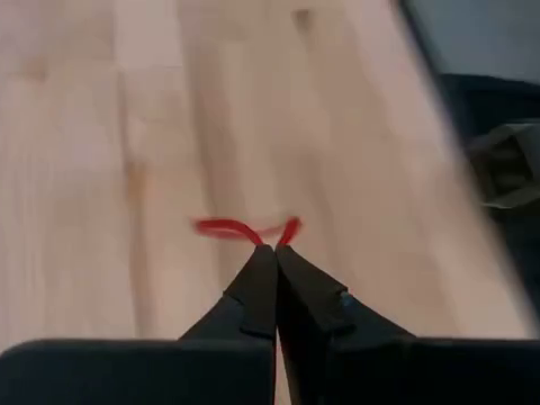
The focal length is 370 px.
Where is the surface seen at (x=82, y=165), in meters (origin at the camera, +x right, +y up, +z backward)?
(-0.110, 0.022, -0.206)

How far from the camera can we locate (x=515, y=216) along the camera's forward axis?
0.814ft

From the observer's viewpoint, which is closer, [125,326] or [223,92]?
[125,326]

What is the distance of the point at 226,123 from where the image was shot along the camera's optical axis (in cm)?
23.5

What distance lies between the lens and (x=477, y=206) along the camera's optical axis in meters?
0.25

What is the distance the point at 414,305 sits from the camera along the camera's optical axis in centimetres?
21.3

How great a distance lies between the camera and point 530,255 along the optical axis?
9.43 inches

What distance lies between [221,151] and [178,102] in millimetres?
45

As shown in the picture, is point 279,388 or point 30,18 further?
point 30,18

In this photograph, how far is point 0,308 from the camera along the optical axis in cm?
17.0

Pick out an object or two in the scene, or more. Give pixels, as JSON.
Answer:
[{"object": "red rubber band", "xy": [236, 230]}]

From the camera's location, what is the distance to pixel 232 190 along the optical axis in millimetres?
218

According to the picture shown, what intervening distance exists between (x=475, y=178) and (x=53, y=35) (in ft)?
0.99

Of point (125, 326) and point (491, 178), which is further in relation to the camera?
point (491, 178)

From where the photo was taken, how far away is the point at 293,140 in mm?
240

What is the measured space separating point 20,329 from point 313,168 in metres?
0.18

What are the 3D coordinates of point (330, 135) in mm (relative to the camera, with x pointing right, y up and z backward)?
(39, 44, -246)

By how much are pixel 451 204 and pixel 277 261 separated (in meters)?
0.19
